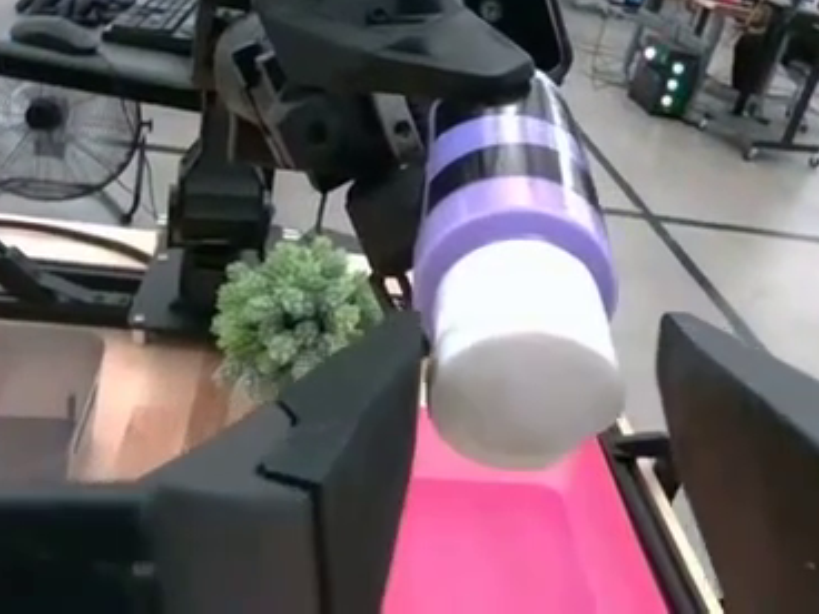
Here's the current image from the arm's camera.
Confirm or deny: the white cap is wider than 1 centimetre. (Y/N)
Y
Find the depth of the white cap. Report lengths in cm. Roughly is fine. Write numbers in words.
Ten centimetres
